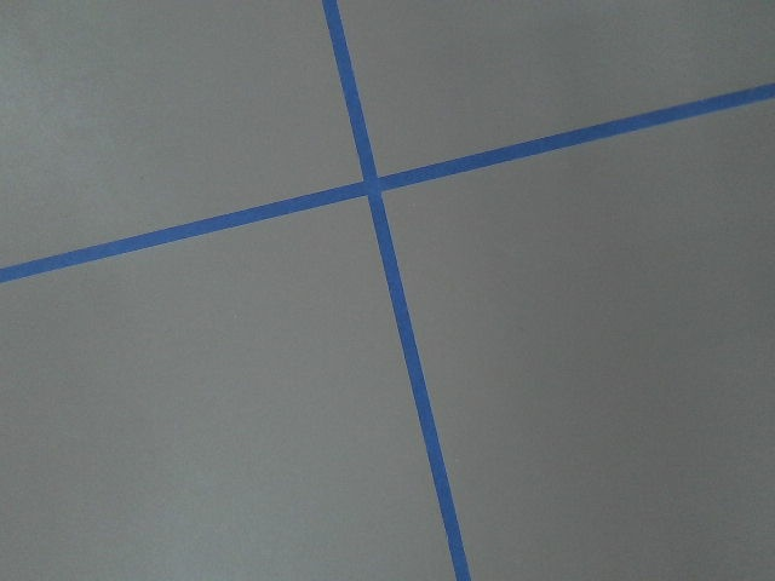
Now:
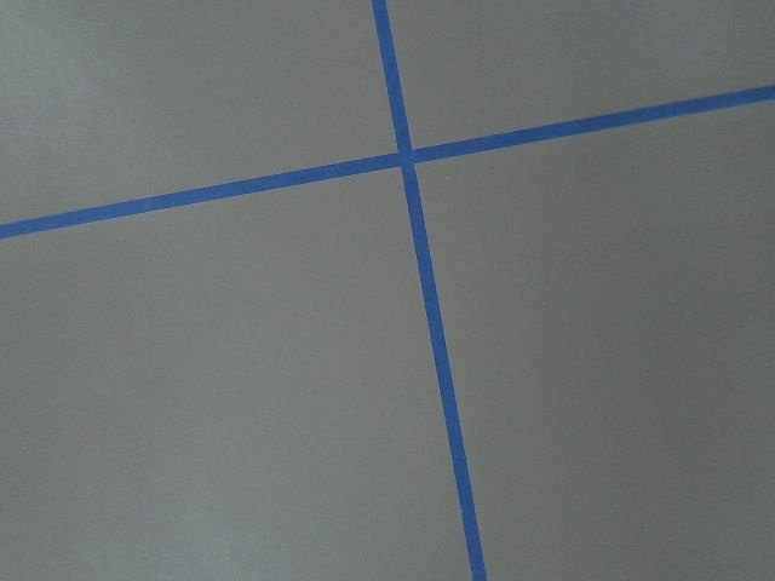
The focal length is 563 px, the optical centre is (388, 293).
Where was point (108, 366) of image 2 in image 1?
[85, 412]
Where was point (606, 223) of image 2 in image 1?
[579, 241]
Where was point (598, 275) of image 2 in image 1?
[574, 294]
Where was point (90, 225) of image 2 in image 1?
[59, 272]
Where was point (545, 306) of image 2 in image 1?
[522, 329]
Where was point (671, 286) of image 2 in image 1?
[649, 301]
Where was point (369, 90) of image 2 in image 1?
[332, 120]
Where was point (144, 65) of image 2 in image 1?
[104, 108]
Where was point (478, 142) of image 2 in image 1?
[445, 166]
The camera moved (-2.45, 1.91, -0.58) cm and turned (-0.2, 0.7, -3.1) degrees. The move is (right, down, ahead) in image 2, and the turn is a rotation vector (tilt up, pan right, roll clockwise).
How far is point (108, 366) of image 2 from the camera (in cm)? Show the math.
In image 1: (85, 412)
Lens distortion: small
With the camera's turn undone = (85, 412) rotated by (0.2, -0.7, 3.1) degrees = (70, 394)
Parallax in x = 70 − 108 = -38 px
Pixels from centre = 70 − 388 = -318 px
Depth = (focal length × move right − pixels from centre × move ahead) / parallax = (563 × (-2.45) − (-318) × (-0.58)) / (-38) = (-1379.35 − 184.44) / (-38) = -1563.79 / (-38) = 41.2 cm
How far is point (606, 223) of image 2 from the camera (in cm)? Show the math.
In image 1: (579, 241)
Lens distortion: small
With the camera's turn undone = (579, 241) rotated by (0.2, -0.7, 3.1) degrees = (574, 249)
Parallax in x = 574 − 606 = -32 px
Pixels from centre = 574 − 388 = 186 px
Depth = (focal length × move right − pixels from centre × move ahead) / parallax = (563 × (-2.45) − 186 × (-0.58)) / (-32) = (-1379.35 − (-107.88)) / (-32) = -1271.47 / (-32) = 39.7 cm
